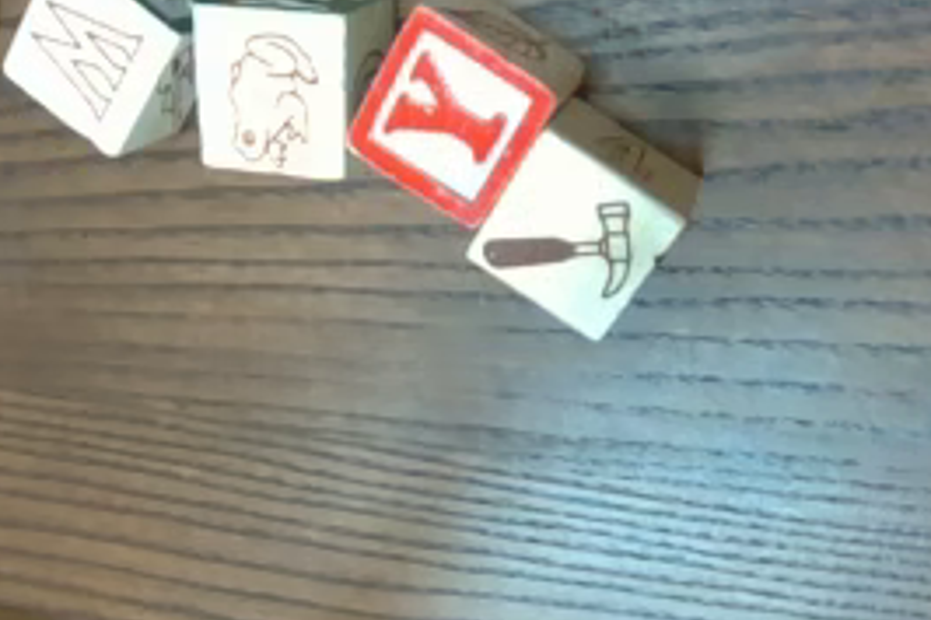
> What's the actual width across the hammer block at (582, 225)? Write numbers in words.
Three centimetres
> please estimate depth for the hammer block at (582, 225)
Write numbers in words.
Twenty centimetres
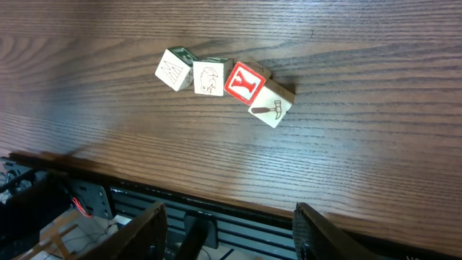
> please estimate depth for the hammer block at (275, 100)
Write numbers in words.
Twenty centimetres
